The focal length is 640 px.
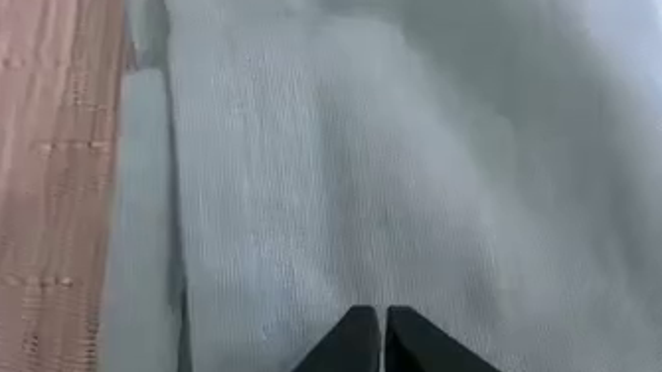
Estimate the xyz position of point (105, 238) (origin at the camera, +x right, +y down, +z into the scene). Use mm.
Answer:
(-49, 11, 138)

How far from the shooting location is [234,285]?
13.0 cm

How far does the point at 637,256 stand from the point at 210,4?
0.376 ft

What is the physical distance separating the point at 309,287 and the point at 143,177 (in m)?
0.04

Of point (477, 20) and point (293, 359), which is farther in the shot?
point (477, 20)

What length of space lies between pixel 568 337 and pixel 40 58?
0.449 feet

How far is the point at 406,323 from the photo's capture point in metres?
0.10

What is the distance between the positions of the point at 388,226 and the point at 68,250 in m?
0.07

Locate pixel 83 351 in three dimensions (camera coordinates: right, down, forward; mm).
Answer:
(-50, 33, 128)

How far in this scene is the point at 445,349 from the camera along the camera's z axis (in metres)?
0.09

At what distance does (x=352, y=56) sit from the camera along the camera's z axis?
0.501 ft

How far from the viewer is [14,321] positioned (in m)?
0.13

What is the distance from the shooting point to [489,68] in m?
0.15

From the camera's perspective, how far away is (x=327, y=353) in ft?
0.27

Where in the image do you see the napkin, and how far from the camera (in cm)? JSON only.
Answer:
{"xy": [398, 97], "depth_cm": 14.8}

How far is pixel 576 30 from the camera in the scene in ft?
0.50

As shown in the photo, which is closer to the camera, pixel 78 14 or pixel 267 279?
pixel 267 279
